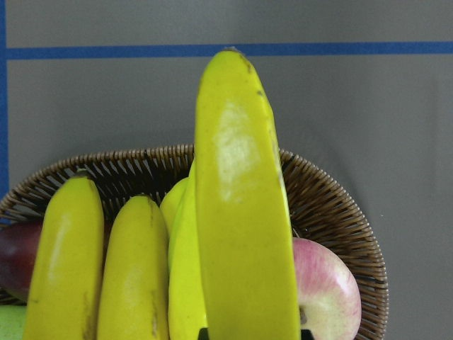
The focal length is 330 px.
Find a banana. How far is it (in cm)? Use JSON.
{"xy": [65, 286], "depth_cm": 17.9}
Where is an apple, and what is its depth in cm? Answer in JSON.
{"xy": [328, 288], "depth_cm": 20.0}
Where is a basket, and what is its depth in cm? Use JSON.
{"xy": [326, 216], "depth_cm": 25.2}
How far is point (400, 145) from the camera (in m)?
0.28
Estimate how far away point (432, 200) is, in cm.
27.8
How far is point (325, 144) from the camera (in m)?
0.28
